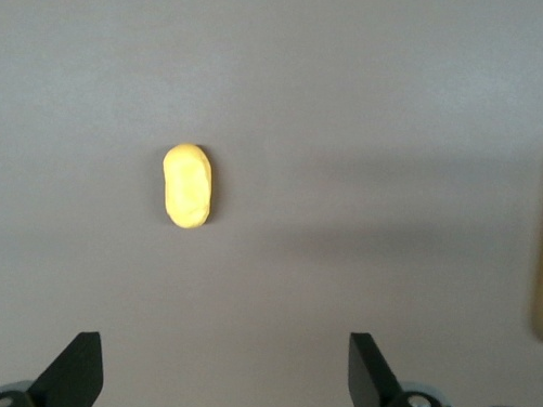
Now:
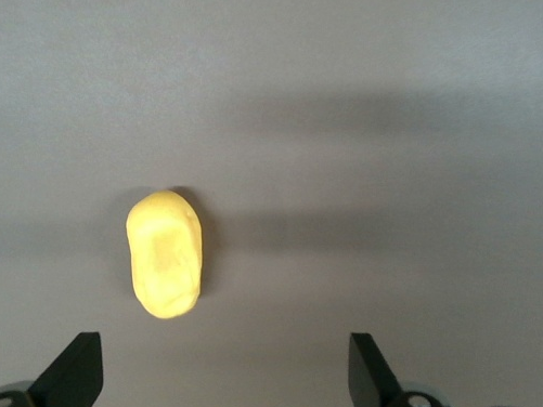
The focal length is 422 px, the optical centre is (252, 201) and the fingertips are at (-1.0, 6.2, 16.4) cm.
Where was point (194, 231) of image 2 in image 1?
[207, 168]
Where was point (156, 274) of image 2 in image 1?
[181, 192]
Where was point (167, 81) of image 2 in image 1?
[191, 74]
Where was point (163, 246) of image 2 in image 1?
[186, 174]
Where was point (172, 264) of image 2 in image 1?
[192, 187]
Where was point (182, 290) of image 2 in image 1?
[198, 205]
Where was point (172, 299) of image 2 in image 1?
[191, 211]
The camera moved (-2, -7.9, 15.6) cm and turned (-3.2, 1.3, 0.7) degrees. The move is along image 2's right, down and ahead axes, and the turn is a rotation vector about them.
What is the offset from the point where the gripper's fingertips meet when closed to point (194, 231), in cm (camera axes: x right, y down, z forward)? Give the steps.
Same point in image 1: (207, 168)
Lens distortion: small
Corrected for the turn = (207, 168) rotated by (3.2, -1.3, -0.7) degrees = (196, 145)
Parallax in y = 145 - 231 = -86 px
Pixels from centre = 145 - 201 = -56 px
Depth = (focal length * move down - pixels from centre * move ahead) / parallax = (422 * (-7.9) - (-56) * 15.6) / (-86) = (-3333.8 - (-873.6)) / (-86) = -2460.2 / (-86) = 28.6 cm
Right of the camera = (x - centre x) * depth / focal length = (194 - 252) * 28.6 / 422 = -3.9 cm
Down from the camera = (y - centre y) * depth / focal length = (231 - 201) * 28.6 / 422 = 2.0 cm
Offset = (right, down, depth) - fingertips = (-3.9, 2.0, 28.6) - (-1.0, 6.2, 16.4) = (-2.9, -4.2, 12.2) cm
Between the fingers? no
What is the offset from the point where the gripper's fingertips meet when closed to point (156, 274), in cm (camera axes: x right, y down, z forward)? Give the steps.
Same point in image 1: (181, 192)
Lens distortion: small
Corrected for the turn = (181, 192) rotated by (3.2, -1.3, -0.7) degrees = (171, 169)
Parallax in y = 169 - 274 = -105 px
Pixels from centre = 169 - 201 = -32 px
Depth = (focal length * move down - pixels from centre * move ahead) / parallax = (422 * (-7.9) - (-32) * 15.6) / (-105) = (-3333.8 - (-499.2)) / (-105) = -2834.6 / (-105) = 27.0 cm
Right of the camera = (x - centre x) * depth / focal length = (156 - 252) * 27.0 / 422 = -6.1 cm
Down from the camera = (y - centre y) * depth / focal length = (274 - 201) * 27.0 / 422 = 4.7 cm
Offset = (right, down, depth) - fingertips = (-6.1, 4.7, 27.0) - (-1.0, 6.2, 16.4) = (-5.1, -1.5, 10.6) cm
Between the fingers? no
